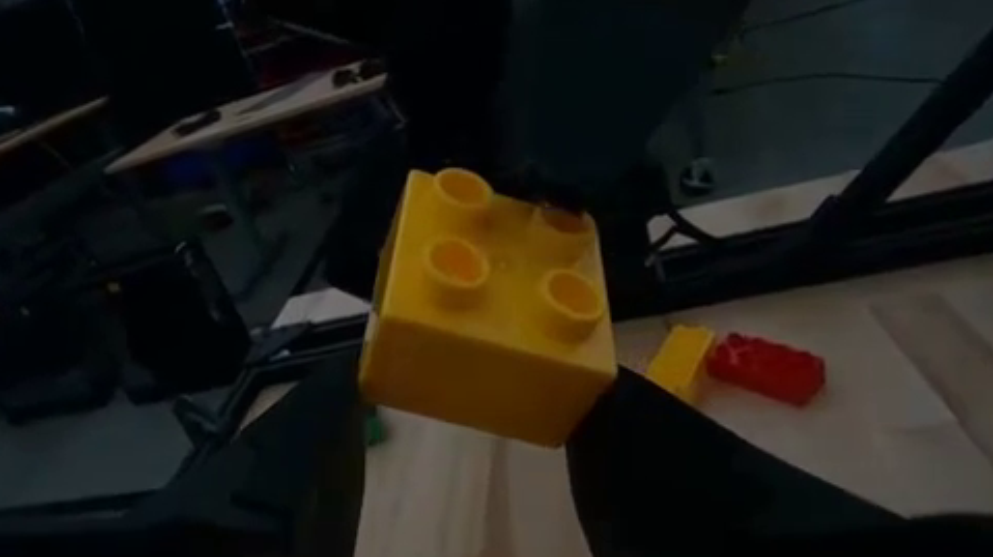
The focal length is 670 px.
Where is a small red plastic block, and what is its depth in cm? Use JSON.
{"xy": [755, 365], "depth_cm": 44.9}
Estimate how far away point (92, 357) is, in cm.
261.4
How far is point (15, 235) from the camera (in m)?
3.105
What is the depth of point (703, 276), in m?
0.560
